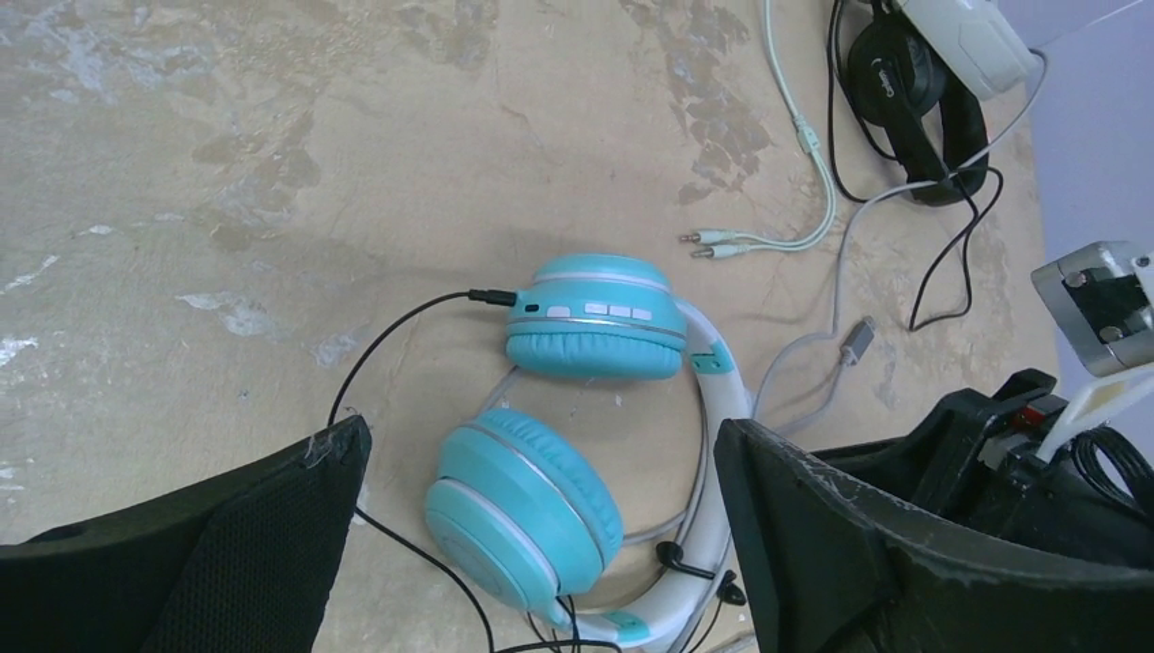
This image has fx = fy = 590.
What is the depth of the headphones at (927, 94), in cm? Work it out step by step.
Real span ≈ 6.8 cm
Endpoints: (882, 126), (954, 75)
Span in pixels = √((954 − 882)² + (126 − 75)²) = 88 px
Distance from the camera = focal length × real span ÷ span in pixels = 590 × 6.8 ÷ 88 = 45.6 cm
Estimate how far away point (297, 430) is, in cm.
25.1
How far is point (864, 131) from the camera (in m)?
0.514
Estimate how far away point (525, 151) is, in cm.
32.9
